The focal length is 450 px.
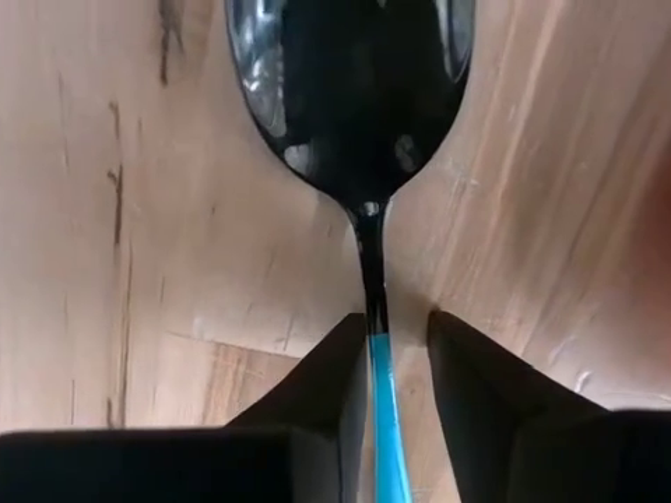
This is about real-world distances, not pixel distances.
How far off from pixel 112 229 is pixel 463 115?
0.079 metres

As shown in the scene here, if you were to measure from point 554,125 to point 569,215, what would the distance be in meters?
0.021

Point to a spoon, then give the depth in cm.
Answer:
(366, 168), 8.8 cm

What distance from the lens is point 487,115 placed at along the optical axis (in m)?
0.095

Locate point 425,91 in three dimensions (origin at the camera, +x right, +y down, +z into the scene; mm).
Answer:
(17, -30, 84)

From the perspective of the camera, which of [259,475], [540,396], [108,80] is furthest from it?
[108,80]

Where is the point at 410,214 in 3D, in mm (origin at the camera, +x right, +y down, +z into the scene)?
(17, -8, 101)

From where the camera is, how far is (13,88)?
8.9cm

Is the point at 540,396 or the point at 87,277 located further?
the point at 87,277

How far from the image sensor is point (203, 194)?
0.098 m

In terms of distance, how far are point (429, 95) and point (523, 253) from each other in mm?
45

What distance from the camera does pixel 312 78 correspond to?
83 millimetres

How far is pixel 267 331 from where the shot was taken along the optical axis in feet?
0.355

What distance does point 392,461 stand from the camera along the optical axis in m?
0.113

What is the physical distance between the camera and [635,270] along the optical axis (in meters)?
0.108

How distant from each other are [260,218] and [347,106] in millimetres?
31

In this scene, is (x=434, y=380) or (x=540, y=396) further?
(x=434, y=380)

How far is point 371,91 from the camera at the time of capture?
0.274 feet
